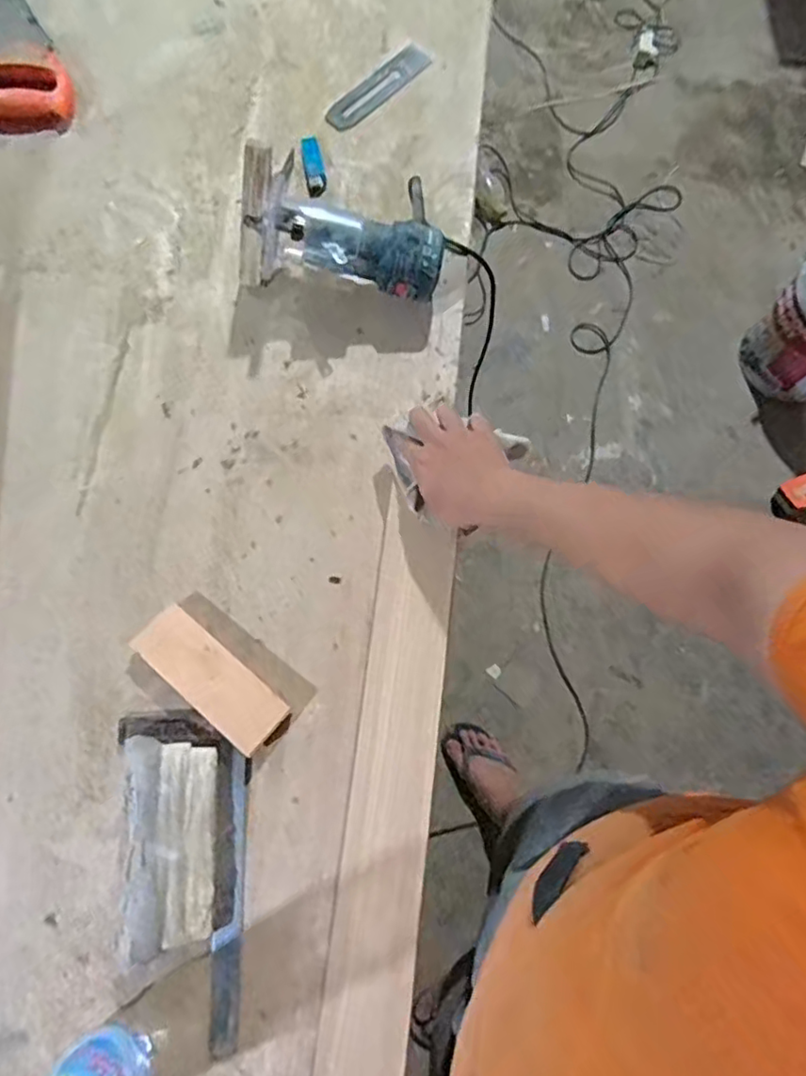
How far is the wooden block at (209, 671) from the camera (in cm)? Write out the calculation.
Edge pixels: (149, 622), (270, 736)
Actual size ≈ 17.5 cm
Size in pixels = √((270 - 149)² + (736 - 622)²) = 166 px
Focal length ≈ 590 px
Distance from the camera = focal length × actual size / size in pixels = 590 × 17.5 / 166 = 62.2 cm
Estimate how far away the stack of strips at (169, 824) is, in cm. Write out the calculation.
Edge pixels: (176, 711), (179, 949)
Actual size ≈ 23.4 cm
Size in pixels = √((179 - 176)² + (949 - 711)²) = 238 px
Distance from the camera = focal length × actual size / size in pixels = 590 × 23.4 / 238 = 58.0 cm
